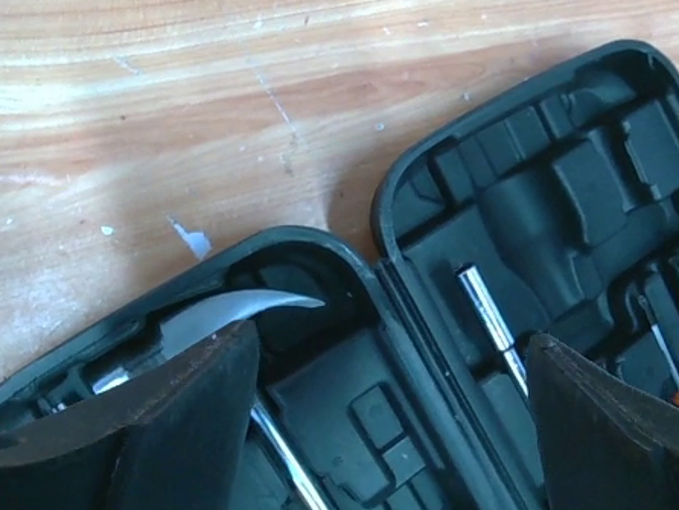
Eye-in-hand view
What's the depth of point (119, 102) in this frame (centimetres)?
20.5 centimetres.
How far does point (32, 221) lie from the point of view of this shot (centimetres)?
19.8 centimetres.
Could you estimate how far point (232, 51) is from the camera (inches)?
8.4 inches.
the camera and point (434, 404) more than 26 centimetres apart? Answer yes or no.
No.
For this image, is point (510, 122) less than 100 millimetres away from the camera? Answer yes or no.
No.
